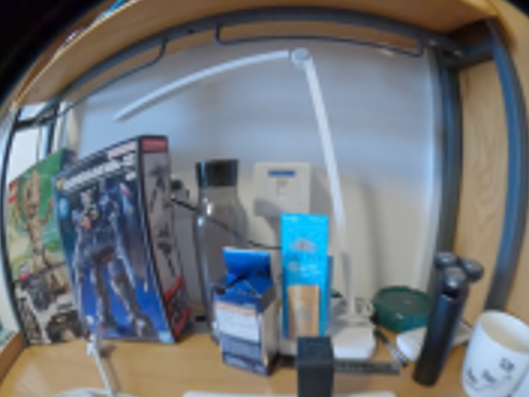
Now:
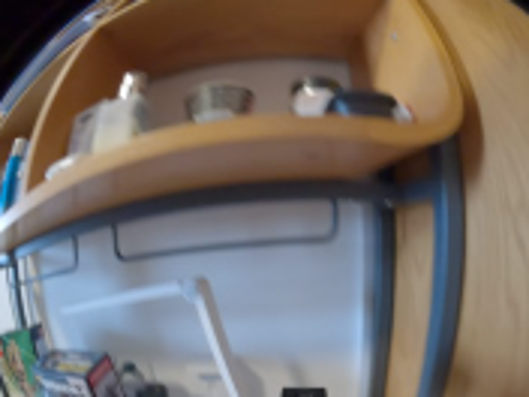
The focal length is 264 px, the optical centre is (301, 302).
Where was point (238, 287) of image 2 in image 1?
hidden
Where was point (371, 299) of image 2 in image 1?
[442, 131]
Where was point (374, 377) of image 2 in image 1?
[447, 208]
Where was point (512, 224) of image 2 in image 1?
out of view
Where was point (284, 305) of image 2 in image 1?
[362, 122]
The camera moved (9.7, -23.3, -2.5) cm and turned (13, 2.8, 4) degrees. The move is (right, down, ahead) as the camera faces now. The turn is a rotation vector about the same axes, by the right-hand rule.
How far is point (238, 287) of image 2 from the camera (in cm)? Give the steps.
Same point in image 1: hidden, so can't triangulate
Depth ~ 44.6 cm
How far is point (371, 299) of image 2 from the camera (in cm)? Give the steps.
Same point in image 1: (442, 131)
Lens distortion: too large to triangulate
Depth ~ 44.5 cm
